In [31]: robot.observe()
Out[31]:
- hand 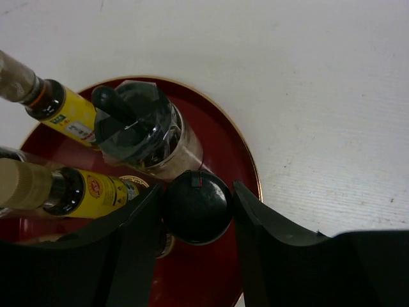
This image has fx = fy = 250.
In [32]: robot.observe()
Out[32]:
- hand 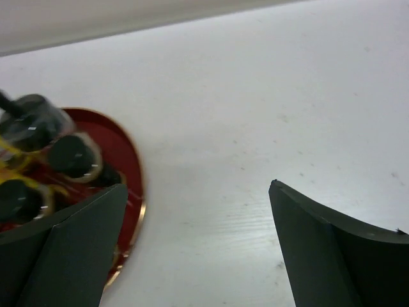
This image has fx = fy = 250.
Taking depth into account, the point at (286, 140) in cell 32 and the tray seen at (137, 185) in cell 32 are 8.1 inches apart.
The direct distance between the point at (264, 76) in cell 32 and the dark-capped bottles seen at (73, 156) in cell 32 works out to 11.4 inches.
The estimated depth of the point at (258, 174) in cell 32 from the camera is 12.5 inches.
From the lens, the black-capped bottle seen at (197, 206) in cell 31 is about 5.5 inches away.
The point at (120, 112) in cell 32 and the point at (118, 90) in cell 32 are 1.9 inches apart.
